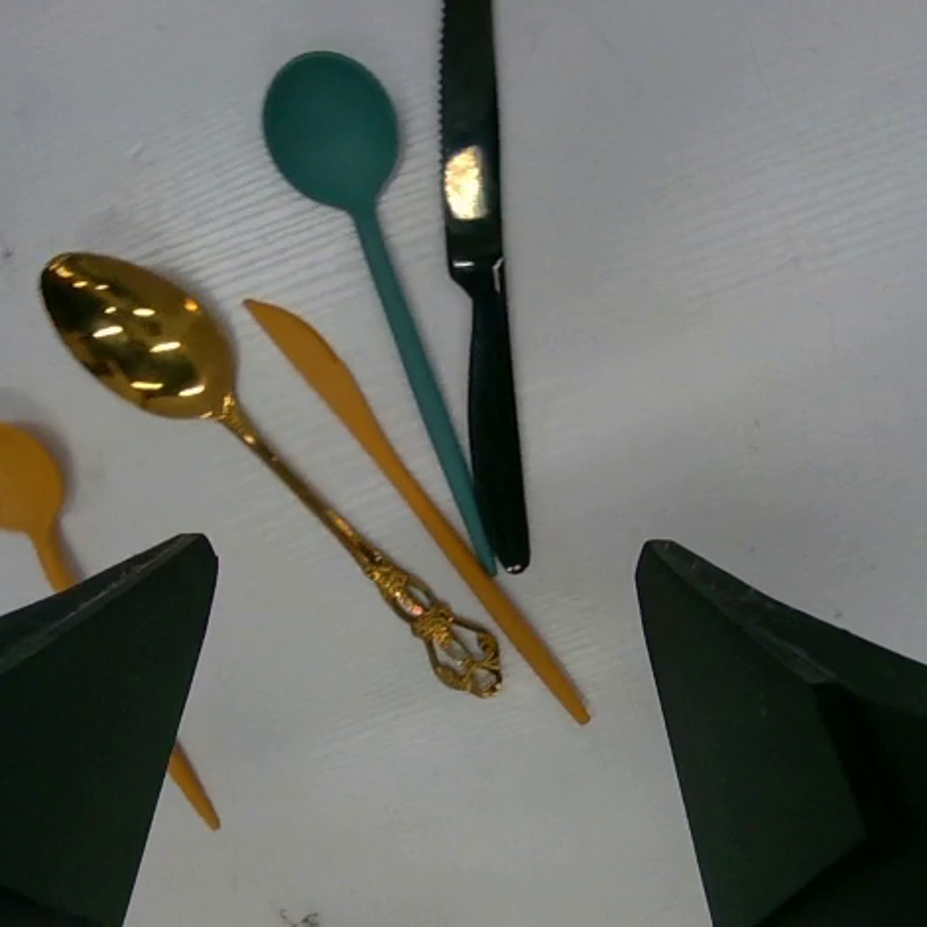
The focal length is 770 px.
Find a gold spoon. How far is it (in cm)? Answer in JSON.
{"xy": [126, 321], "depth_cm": 23.7}
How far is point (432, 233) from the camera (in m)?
0.250
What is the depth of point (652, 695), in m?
0.276
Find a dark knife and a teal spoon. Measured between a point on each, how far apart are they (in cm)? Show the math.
Dark knife: at (467, 91), depth ≈ 23.8 cm
Teal spoon: at (331, 130), depth ≈ 23.3 cm
Offset across the image ≈ 4.4 cm
Depth offset = 23.8 − 23.3 = 0.5 cm
Total distance = √(offset across the image² + depth offset²) = √(4.4² + 0.5²) = 4.4 cm
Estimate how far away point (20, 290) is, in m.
0.262
